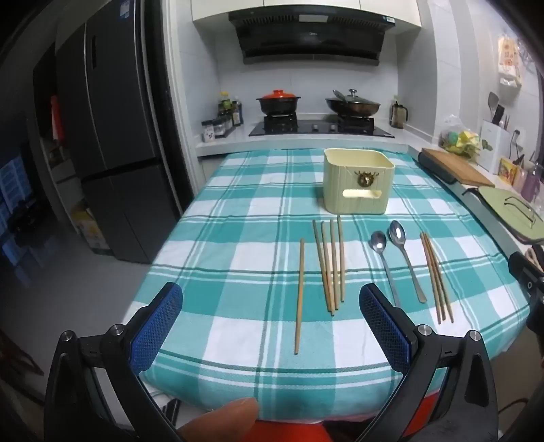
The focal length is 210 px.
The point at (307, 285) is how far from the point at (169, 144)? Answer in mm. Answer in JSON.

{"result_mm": 866}

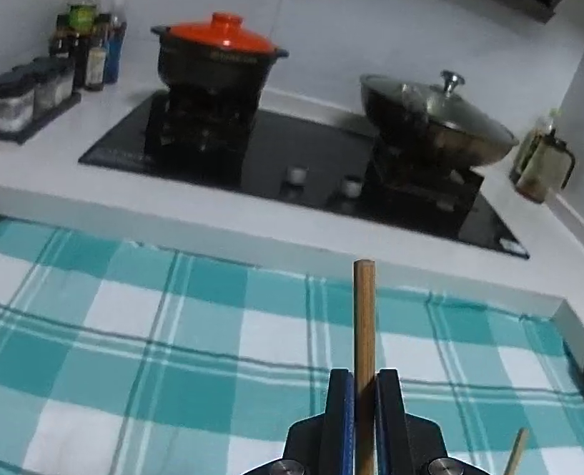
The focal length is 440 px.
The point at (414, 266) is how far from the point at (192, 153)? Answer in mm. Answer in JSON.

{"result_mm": 389}

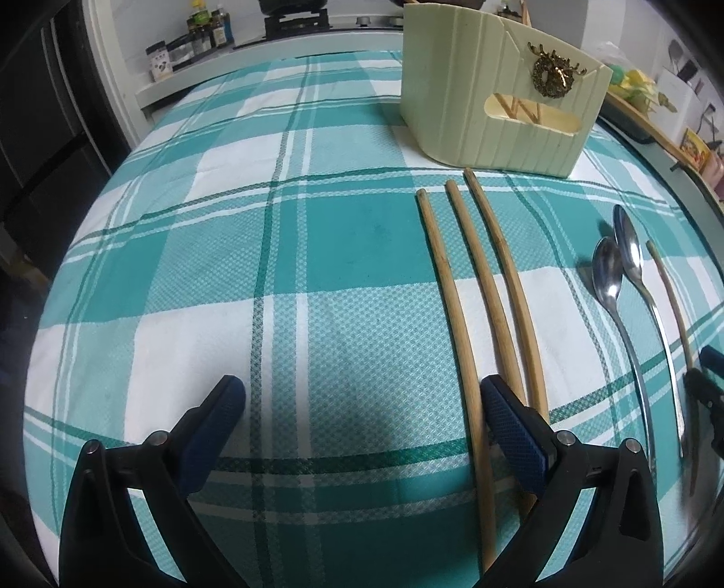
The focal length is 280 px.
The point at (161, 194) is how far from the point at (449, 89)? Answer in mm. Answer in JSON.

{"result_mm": 243}

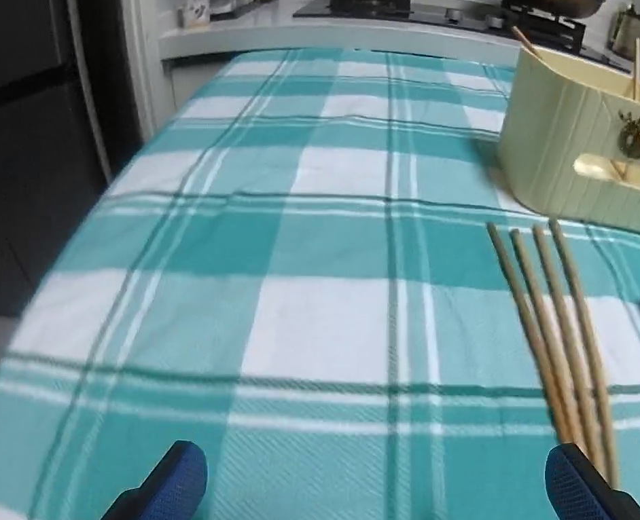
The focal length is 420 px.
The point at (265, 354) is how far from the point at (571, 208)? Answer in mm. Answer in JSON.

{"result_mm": 278}

